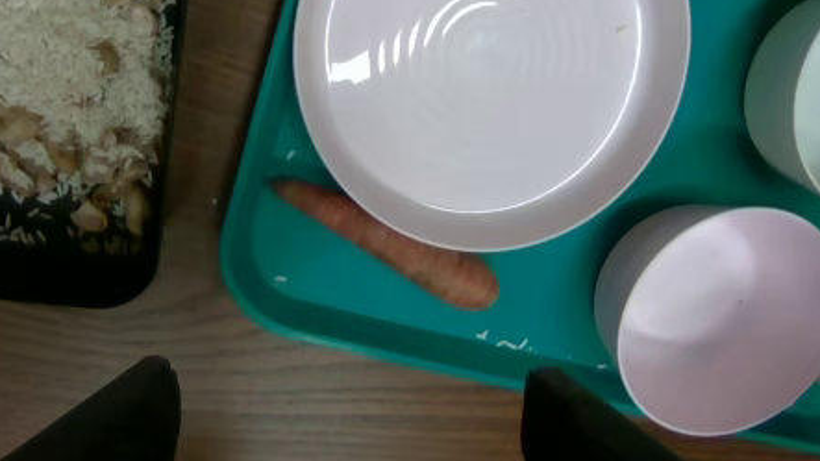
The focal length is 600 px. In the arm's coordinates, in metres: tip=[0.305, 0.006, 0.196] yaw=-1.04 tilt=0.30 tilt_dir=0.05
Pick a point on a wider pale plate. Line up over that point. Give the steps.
Wider pale plate: pixel (493, 23)
Spot straight below the gripper: (291, 165)
Error right in the image ≈ 0.095 m
Error up in the image ≈ 0.068 m
Image right, in the arm's axes = (cos(yaw), sin(yaw)) = (cos(-1.04), sin(-1.04)) = (0.506, -0.862)
Image up, in the arm's axes = (-sin(yaw), cos(yaw)) = (0.862, 0.506)
Move = error right · image right + error up · image up = 0.095 · (0.506, -0.862) + 0.068 · (0.862, 0.506) = (0.107, -0.047) m
Goal = tip + move = (0.305, 0.006) + (0.107, -0.047) = (0.412, -0.041) m
Length of the move = √(0.107² + (-0.047)²) = 0.117 m
Lined up before moving (within 0.02 m)? 0.117 ≥ 0.02, so no
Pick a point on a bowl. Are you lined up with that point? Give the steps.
Bowl: pixel (724, 293)
Spot straight below the gripper: (291, 165)
Error right in the image ≈ 0.238 m
Error up in the image ≈ -0.074 m
Image right, in the arm's axes = (cos(yaw), sin(yaw)) = (cos(-1.04), sin(-1.04)) = (0.506, -0.862)
Image up, in the arm's axes = (-sin(yaw), cos(yaw)) = (0.862, 0.506)
Move = error right · image right + error up · image up = 0.238 · (0.506, -0.862) + (-0.074) · (0.862, 0.506) = (0.057, -0.243) m
Goal = tip + move = (0.305, 0.006) + (0.057, -0.243) = (0.362, -0.237) m
Length of the move = √(0.057² + (-0.243)²) = 0.250 m
Lined up (within 0.02 m)? 0.250 ≥ 0.02, so no
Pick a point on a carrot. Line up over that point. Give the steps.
Carrot: pixel (452, 274)
Spot straight below the gripper: (291, 165)
Error right in the image ≈ 0.075 m
Error up in the image ≈ -0.051 m
Image right, in the arm's axes = (cos(yaw), sin(yaw)) = (cos(-1.04), sin(-1.04)) = (0.506, -0.862)
Image up, in the arm's axes = (-sin(yaw), cos(yaw)) = (0.862, 0.506)
Move = error right · image right + error up · image up = 0.075 · (0.506, -0.862) + (-0.051) · (0.862, 0.506) = (-0.006, -0.090) m
Goal = tip + move = (0.305, 0.006) + (-0.006, -0.090) = (0.299, -0.084) m
Length of the move = √((-0.006)² + (-0.090)²) = 0.090 m
Lined up before moving (within 0.02 m)? 0.090 ≥ 0.02, so no
